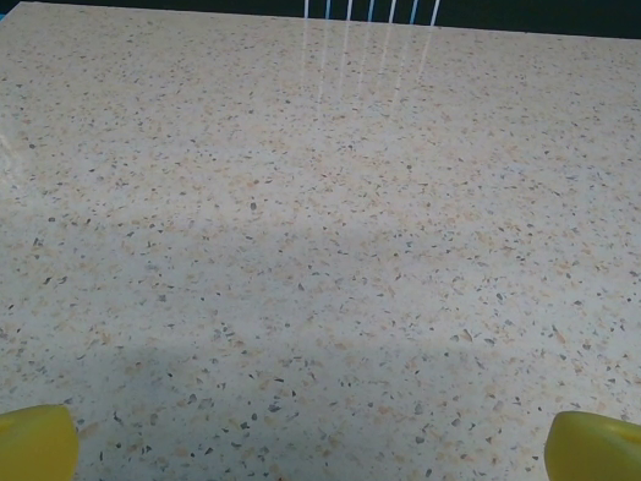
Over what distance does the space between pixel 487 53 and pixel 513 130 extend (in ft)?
0.370

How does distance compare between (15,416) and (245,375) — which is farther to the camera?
(245,375)

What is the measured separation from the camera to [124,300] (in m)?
0.199

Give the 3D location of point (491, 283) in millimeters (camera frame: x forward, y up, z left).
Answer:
(222, -20, -79)

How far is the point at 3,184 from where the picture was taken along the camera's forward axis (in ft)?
0.801

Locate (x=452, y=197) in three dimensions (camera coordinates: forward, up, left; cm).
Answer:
(26.3, 2.3, -7.2)

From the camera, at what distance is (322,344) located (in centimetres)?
19.2

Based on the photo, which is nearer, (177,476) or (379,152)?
(177,476)

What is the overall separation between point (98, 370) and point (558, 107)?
13.15 inches

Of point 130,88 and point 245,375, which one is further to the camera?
point 130,88

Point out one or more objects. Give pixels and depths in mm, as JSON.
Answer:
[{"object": "speckled table", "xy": [303, 211], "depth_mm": 247}]

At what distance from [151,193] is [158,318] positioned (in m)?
0.080

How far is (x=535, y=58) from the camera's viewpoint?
0.396m

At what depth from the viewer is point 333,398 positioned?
0.177m

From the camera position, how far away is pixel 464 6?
1.367 feet

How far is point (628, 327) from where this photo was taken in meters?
0.211

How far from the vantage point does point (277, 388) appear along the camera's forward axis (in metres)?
0.177

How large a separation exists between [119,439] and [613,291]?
0.726 ft
